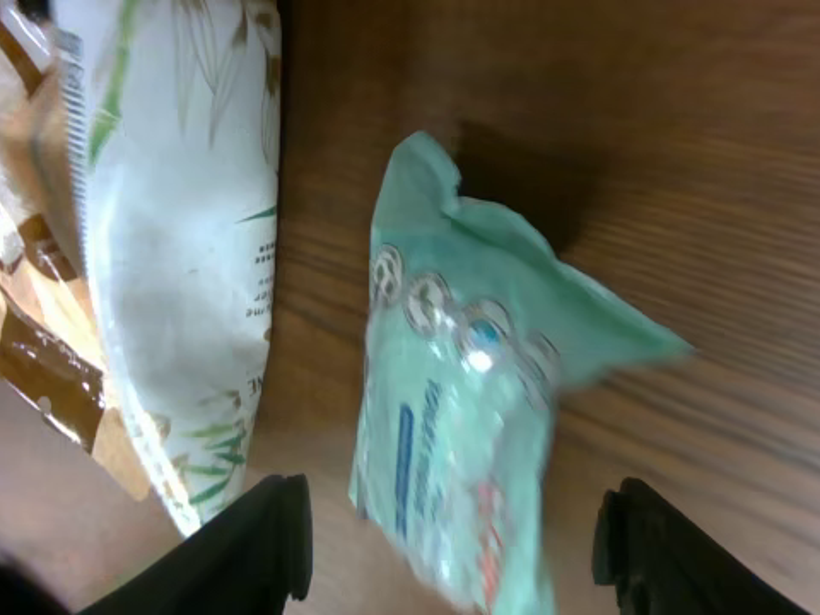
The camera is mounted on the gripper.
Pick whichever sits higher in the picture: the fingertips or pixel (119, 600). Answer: The fingertips
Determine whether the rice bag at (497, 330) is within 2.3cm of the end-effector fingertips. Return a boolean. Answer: False
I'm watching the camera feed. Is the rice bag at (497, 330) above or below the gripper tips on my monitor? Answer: Above
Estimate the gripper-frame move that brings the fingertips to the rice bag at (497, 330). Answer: Right: 1.0cm, up: 2.2cm, forward: 2.4cm
